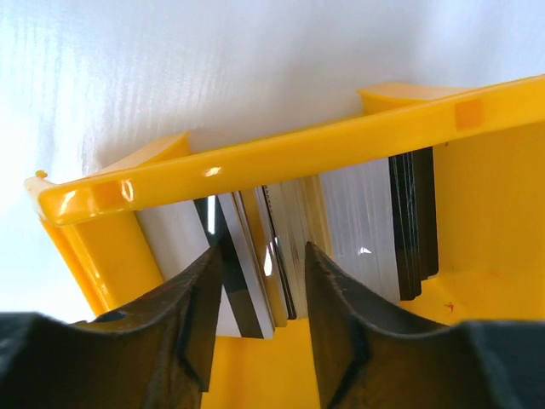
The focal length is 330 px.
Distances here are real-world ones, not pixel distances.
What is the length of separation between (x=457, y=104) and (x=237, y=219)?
98 mm

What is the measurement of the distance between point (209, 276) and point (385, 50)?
119 millimetres

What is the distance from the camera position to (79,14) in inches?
5.23

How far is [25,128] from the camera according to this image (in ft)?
0.48

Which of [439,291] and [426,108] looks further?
[439,291]

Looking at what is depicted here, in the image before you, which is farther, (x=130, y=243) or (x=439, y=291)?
(x=439, y=291)

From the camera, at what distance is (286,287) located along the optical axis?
7.01 inches

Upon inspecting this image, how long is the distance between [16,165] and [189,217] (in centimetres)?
8.3

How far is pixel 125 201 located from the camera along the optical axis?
8.9 centimetres

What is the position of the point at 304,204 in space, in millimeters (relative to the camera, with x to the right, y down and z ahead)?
(16, -1, 163)

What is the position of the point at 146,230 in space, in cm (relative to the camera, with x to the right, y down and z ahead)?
(-6.3, 1.2, 16.7)

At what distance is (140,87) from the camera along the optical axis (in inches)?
5.66

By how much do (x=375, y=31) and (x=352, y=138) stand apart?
7.9cm

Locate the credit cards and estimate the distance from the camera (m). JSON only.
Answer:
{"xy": [366, 221], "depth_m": 0.168}

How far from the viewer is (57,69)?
5.49 inches

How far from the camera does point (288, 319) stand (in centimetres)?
18.7

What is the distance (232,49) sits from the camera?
14.0cm

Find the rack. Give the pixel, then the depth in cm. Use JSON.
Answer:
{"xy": [281, 153], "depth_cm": 8.8}

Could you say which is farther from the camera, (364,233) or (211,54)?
(364,233)
